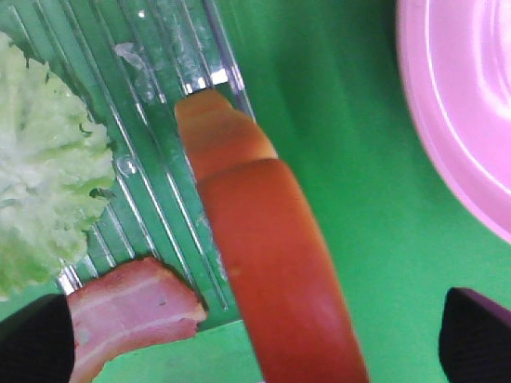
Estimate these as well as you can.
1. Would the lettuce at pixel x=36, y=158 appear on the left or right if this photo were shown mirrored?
Right.
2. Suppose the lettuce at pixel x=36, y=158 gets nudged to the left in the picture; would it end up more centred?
No.
